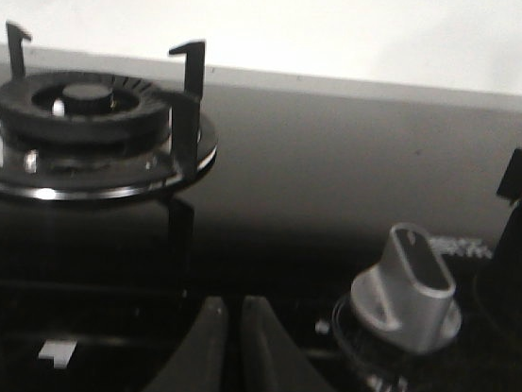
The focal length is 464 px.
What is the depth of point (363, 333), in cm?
19.5
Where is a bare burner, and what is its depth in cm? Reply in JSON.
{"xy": [80, 123], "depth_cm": 28.3}
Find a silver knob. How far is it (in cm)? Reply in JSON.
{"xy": [408, 291], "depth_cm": 17.0}
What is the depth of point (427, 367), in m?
0.183
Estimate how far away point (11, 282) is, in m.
0.207
